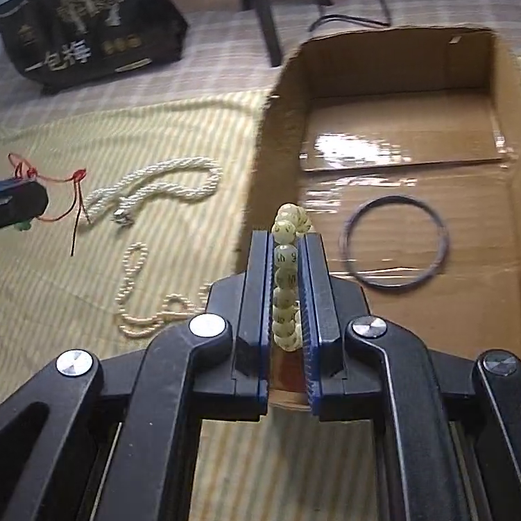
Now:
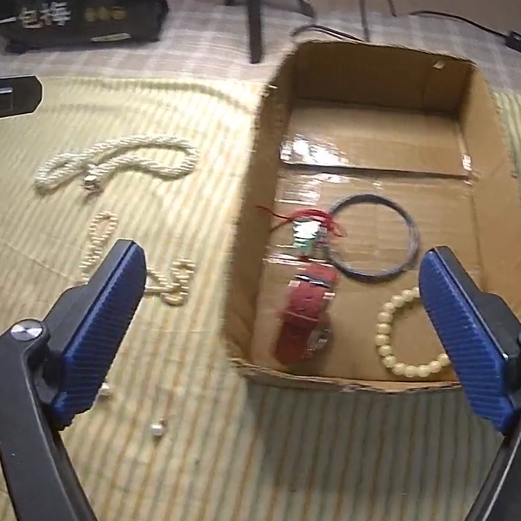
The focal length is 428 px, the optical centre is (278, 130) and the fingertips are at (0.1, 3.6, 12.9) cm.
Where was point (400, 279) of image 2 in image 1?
[429, 286]
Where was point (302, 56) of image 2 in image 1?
[308, 56]
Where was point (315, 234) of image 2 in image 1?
[337, 245]
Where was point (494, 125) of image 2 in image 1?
[520, 99]
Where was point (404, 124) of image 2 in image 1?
[430, 109]
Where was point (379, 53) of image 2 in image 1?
[388, 38]
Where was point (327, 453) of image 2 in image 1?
[351, 472]
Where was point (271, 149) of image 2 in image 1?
[283, 161]
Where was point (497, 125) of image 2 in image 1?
out of view
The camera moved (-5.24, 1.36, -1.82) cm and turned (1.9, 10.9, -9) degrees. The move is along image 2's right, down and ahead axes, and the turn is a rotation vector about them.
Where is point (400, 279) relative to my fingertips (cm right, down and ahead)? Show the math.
Match in image 1: (429, 286)
Lens distortion: noticeable, but triangulation still works here
Corrected for the turn = (429, 286) rotated by (-1.9, -10.9, 9) degrees = (318, 310)
Shift in x = 318 - 400 = -82 px
Pixels from centre = 318 - 278 = 40 px
Depth = (focal length * move right - pixels from centre * move ahead) / shift = (428 * (-5.24) - 40 * (-1.82)) / (-82) = (-2242.72 - (-72.8)) / (-82) = -2169.92 / (-82) = 26.5 cm
Right of the camera ~ 8.2 cm
Down from the camera ~ 10.0 cm
From the fingertips = (right, down, depth) - fingertips = (8.2, 10.0, 26.5) - (0.1, 3.6, 12.9) = (8.1, 6.4, 13.6) cm
Between the fingers? no
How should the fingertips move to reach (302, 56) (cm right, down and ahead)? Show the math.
Match in image 1: (308, 56)
Lens distortion: small
Corrected for the turn = (308, 56) rotated by (-1.9, -10.9, 9) degrees = (237, 70)
Shift in x = 237 - 302 = -65 px
Pixels from centre = 237 - 278 = -41 px
Depth = (focal length * move right - pixels from centre * move ahead) / shift = (428 * (-5.24) - (-41) * (-1.82)) / (-65) = (-2242.72 - 74.62) / (-65) = -2317.34 / (-65) = 35.7 cm
Right of the camera = (x - centre x) * depth / focal length = (302 - 278) * 35.7 / 428 = 2.0 cm
Down from the camera = (y - centre y) * depth / focal length = (56 - 130) * 35.7 / 428 = -6.2 cm
From the fingertips = (right, down, depth) - fingertips = (2.0, -6.2, 35.7) - (0.1, 3.6, 12.9) = (1.9, -9.8, 22.8) cm
Between the fingers? no
